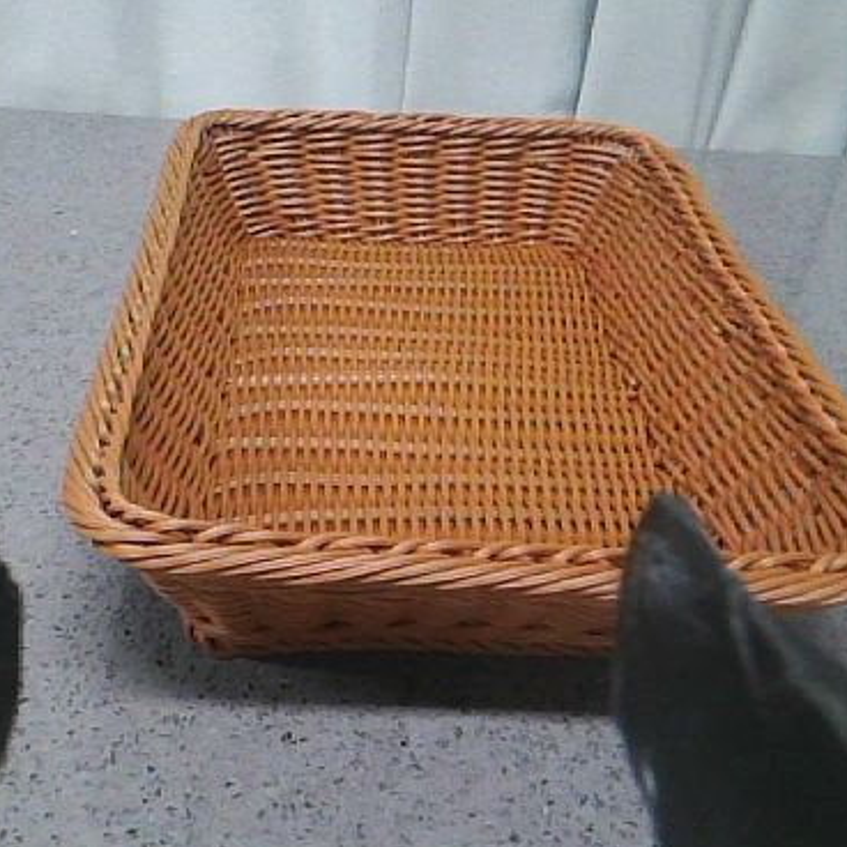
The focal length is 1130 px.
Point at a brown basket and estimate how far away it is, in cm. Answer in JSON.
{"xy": [417, 350], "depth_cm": 48.7}
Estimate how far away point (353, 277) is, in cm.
54.2
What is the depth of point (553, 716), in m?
0.335
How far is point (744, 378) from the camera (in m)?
0.409
